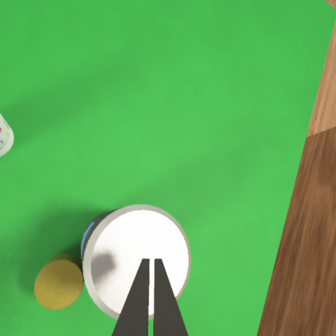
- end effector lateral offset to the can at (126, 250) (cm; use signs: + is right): -1.5
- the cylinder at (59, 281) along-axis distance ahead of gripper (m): 0.073
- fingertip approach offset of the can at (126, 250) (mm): 27
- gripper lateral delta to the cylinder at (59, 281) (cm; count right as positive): -7.6
